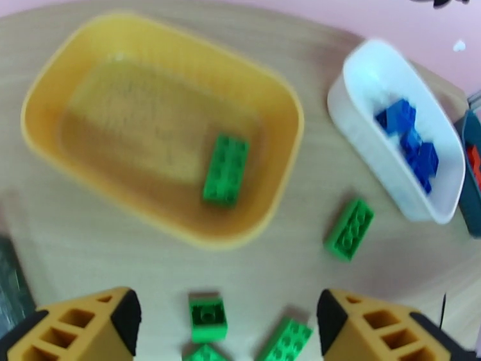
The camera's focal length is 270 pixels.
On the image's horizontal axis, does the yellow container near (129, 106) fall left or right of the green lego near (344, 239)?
Left.
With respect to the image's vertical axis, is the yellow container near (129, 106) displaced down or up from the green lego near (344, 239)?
Up.
